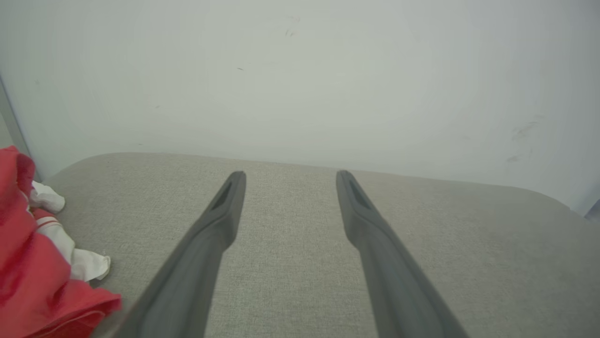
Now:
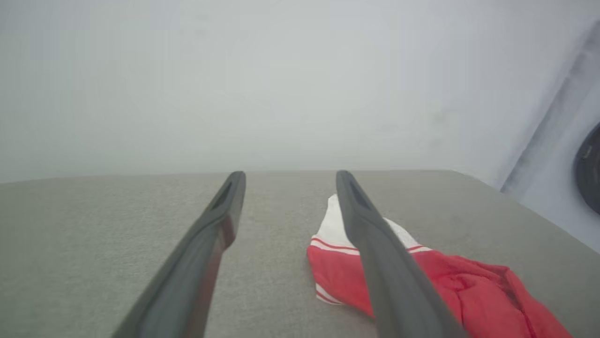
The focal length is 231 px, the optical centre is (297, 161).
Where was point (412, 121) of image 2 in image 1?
[489, 132]
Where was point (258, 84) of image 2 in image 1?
[335, 84]
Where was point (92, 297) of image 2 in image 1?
hidden
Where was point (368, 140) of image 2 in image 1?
[438, 147]
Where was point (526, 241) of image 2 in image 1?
out of view
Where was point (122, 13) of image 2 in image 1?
[226, 15]
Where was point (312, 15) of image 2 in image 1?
[397, 19]
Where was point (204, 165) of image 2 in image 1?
[276, 156]
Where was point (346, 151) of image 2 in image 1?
[413, 157]
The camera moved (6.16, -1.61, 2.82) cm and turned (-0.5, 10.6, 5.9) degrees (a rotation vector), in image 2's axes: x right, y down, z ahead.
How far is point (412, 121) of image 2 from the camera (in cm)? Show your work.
In image 1: (489, 132)
Lens distortion: too large to triangulate
Depth by eye ≈ 71.3 cm
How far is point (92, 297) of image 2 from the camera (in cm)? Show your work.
In image 1: hidden, so can't triangulate
Depth by eye ≈ 20.6 cm
